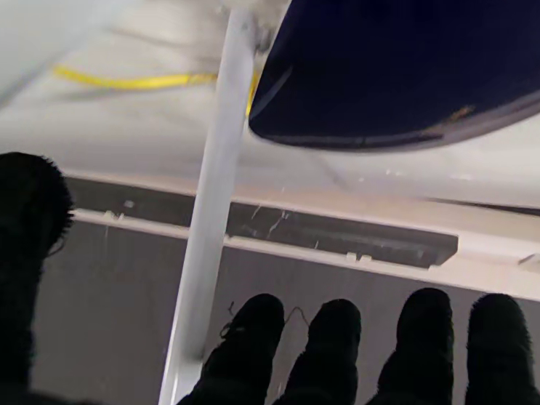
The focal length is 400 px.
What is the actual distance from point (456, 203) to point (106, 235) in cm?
48.1

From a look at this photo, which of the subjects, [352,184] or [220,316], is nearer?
[352,184]

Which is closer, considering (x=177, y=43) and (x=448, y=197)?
(x=177, y=43)

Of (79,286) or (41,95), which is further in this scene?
(79,286)

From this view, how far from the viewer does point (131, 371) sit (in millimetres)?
527

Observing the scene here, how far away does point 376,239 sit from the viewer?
514 millimetres

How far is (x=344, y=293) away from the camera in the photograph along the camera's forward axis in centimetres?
50.3

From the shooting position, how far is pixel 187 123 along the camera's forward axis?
0.31 m

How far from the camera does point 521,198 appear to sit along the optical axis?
421 mm

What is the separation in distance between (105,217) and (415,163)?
0.44 m

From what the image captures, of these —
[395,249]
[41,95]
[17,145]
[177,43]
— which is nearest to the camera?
[177,43]

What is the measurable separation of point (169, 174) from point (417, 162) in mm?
289

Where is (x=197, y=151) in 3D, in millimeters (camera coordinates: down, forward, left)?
(-49, 384, 70)

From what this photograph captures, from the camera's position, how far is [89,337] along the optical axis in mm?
547

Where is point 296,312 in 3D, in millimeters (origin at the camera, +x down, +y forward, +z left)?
(140, 507, -34)

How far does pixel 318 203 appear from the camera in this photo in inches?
20.77

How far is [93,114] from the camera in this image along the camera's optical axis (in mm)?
318

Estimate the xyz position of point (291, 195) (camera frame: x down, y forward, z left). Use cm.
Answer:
(-1.0, 52.4, -2.9)

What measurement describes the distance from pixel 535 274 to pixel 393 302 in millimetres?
176

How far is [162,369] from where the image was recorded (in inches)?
20.46

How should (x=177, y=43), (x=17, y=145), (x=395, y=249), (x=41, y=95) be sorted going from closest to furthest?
(x=177, y=43) → (x=41, y=95) → (x=17, y=145) → (x=395, y=249)

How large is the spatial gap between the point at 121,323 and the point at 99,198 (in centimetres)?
18.4

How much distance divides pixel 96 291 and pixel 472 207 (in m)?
0.52
